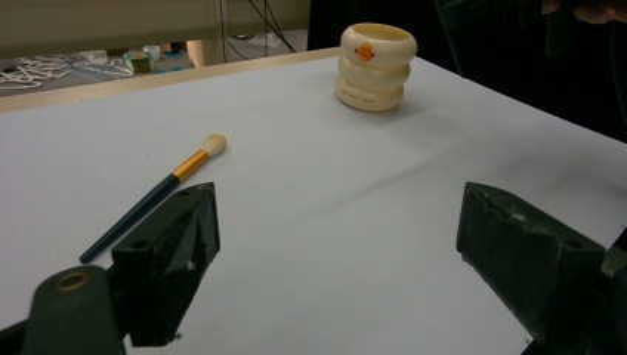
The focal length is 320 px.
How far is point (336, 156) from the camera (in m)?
0.371
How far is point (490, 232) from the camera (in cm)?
8.5
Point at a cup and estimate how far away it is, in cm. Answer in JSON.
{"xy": [379, 46], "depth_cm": 39.9}
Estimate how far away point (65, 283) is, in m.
0.063
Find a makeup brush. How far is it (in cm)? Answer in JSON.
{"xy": [215, 145], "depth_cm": 34.2}
